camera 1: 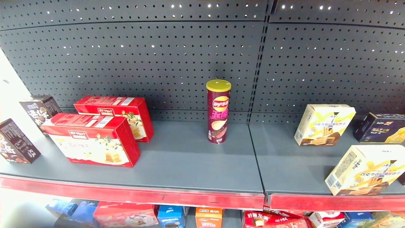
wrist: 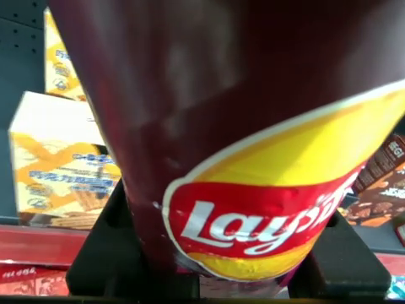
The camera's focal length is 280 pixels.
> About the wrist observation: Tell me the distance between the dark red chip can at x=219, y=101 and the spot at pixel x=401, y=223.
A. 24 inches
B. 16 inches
A
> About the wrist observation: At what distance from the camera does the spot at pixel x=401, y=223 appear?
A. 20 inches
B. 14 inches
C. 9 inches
A
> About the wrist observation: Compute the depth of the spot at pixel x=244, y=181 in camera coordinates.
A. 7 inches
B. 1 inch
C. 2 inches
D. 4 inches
C
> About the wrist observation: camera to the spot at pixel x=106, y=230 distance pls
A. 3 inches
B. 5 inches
A
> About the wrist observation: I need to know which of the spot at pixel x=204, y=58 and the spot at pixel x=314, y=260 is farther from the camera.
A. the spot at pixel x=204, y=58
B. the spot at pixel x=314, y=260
B
